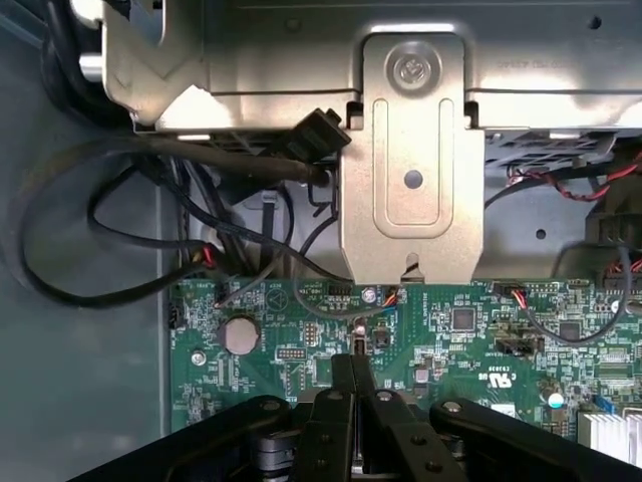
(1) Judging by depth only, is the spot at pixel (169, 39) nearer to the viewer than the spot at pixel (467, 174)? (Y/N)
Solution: Y.
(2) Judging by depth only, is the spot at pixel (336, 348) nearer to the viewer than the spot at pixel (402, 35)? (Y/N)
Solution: N.
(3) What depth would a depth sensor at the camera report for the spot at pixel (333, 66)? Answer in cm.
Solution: 13.4
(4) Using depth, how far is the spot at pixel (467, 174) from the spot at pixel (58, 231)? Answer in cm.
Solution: 14.0
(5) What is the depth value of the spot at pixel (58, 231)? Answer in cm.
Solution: 13.3
